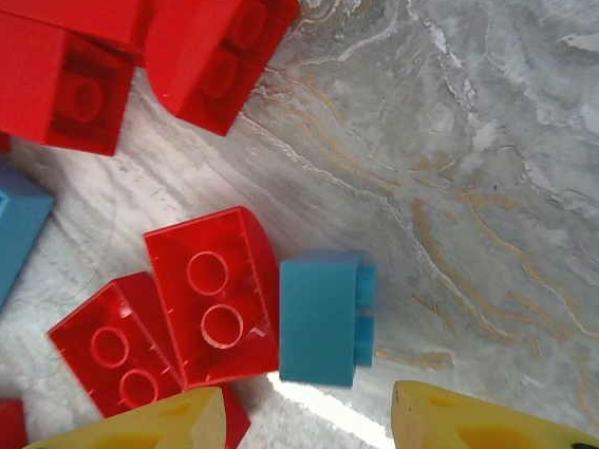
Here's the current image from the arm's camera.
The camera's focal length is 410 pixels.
Exchanging the light blue lego located at (326, 285) with the red lego located at (213, 262), does the red lego located at (213, 262) travel toward the image's right or left side?
right

Leave the leftmost of the two items and take the other. Which one gets taken, the red lego located at (213, 262) or the light blue lego located at (326, 285)?
the light blue lego

